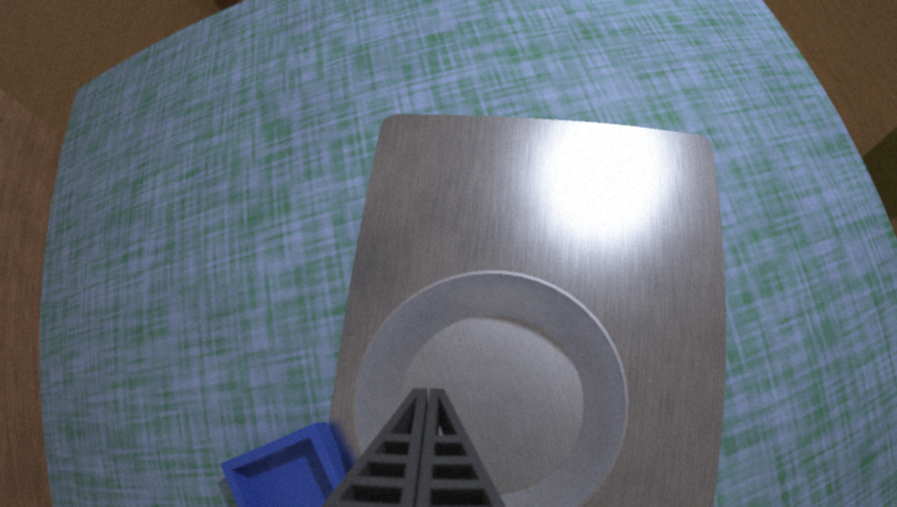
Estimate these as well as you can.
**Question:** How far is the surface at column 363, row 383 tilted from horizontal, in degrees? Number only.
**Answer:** 66

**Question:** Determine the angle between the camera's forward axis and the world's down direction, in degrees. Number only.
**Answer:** 19

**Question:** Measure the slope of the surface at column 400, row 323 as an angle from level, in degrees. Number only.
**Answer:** 60

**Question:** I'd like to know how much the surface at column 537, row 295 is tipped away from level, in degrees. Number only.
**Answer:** 58

